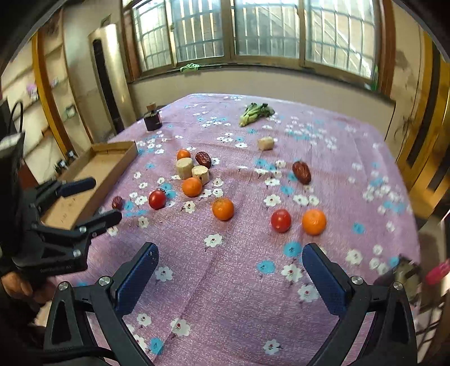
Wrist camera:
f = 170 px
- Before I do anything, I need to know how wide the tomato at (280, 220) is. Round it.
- about 3 centimetres
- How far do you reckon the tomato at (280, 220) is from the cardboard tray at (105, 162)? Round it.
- about 48 centimetres
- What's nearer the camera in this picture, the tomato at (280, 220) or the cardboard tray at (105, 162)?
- the tomato
